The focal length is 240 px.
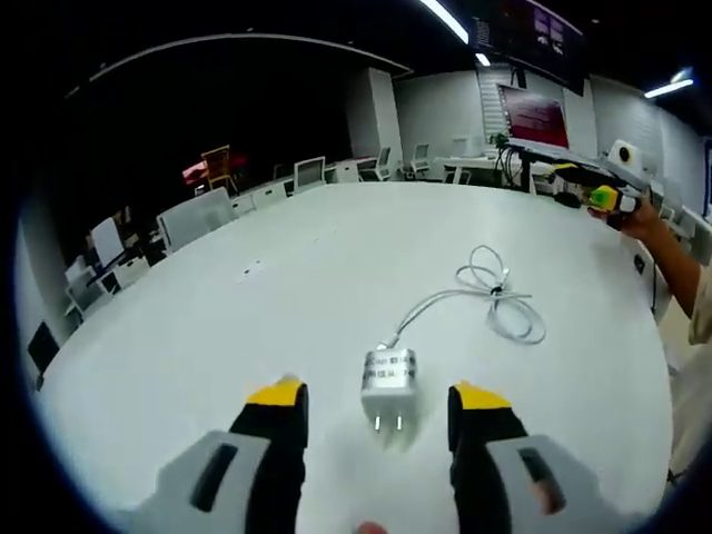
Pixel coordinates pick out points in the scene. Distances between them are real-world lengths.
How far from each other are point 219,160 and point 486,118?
415.2 centimetres

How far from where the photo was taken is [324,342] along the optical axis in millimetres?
215

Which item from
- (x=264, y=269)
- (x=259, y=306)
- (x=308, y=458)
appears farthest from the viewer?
(x=264, y=269)

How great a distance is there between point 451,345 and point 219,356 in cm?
24.0

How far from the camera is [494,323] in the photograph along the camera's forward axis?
20.0 cm

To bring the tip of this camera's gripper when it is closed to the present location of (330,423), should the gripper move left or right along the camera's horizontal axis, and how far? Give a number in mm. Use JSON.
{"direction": "left", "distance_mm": 27}

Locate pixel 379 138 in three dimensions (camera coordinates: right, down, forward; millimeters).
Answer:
(116, -2233, 3377)

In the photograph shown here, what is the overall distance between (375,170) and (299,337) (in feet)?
10.401

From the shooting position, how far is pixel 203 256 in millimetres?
524

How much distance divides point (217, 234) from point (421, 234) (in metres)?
0.724

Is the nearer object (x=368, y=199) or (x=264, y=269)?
(x=264, y=269)

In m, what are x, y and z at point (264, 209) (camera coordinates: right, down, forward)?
(-0.454, -0.273, 0.879)

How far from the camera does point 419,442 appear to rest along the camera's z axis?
0.399 ft

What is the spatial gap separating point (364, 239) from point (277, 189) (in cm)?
218.1

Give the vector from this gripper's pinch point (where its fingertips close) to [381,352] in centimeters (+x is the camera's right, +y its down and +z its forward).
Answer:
(0.8, 0.2, 2.9)

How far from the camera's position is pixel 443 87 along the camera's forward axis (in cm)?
319.2

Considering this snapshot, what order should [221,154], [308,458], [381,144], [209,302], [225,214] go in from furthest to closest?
[381,144], [221,154], [225,214], [209,302], [308,458]

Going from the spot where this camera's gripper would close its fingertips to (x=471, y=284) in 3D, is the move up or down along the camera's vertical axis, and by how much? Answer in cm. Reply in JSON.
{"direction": "up", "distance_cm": 4.0}

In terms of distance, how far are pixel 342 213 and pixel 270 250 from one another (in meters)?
0.226

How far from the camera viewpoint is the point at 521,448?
1.85 inches

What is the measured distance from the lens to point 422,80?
10.900ft

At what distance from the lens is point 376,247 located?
0.380 m

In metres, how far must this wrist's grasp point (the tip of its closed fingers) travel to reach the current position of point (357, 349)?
0.080

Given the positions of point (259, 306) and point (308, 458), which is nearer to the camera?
point (308, 458)

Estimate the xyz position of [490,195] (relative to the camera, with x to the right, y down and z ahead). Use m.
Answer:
(0.341, -0.232, 0.594)

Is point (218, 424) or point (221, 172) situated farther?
point (221, 172)

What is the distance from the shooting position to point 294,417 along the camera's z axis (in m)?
0.073
